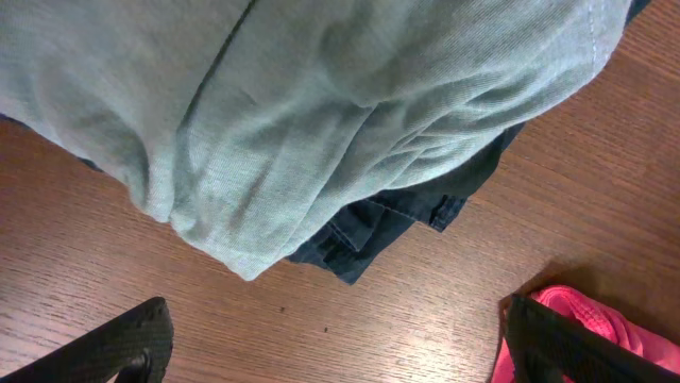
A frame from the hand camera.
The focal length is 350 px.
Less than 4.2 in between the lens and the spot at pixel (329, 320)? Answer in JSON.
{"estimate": false}
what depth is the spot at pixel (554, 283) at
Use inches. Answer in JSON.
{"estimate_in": 8.5}
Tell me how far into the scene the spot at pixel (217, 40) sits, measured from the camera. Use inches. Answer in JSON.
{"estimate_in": 3.3}
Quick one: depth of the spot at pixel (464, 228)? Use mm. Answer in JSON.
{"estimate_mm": 199}
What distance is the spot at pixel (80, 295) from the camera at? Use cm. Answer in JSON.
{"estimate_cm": 18.7}
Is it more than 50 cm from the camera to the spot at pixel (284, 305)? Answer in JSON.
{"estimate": false}
